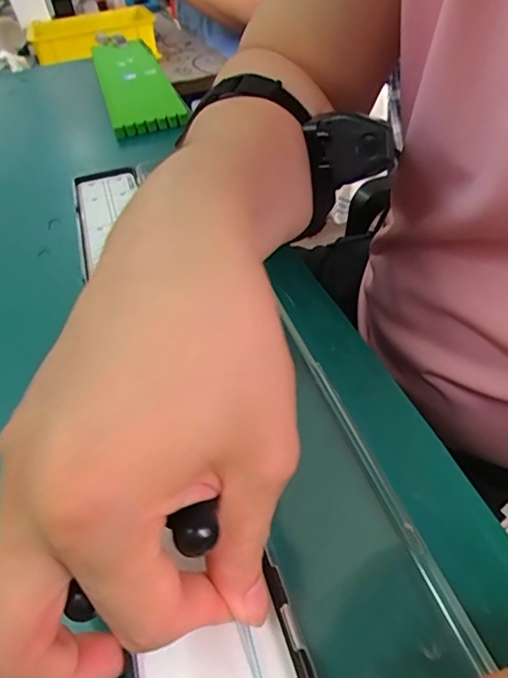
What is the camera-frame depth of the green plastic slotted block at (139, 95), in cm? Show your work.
Edges: (127, 42), (153, 132)
Real size across the line of sight ≈ 12.1 cm
Size in pixels = √((153 - 127)² + (132 - 42)²) = 94 px
Focal length ≈ 500 px
Depth = focal length × real size / size in pixels = 500 × 12.1 / 94 = 64.4 cm
